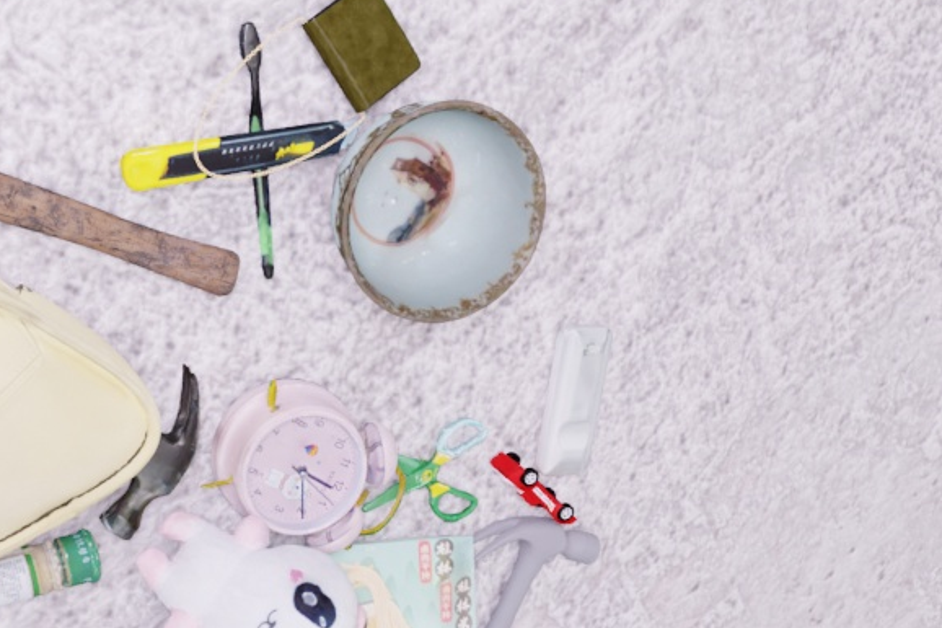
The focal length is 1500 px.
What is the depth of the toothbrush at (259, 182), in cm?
106.6
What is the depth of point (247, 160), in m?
1.034
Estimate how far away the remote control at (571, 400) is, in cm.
125.6
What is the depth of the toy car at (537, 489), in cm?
126.5
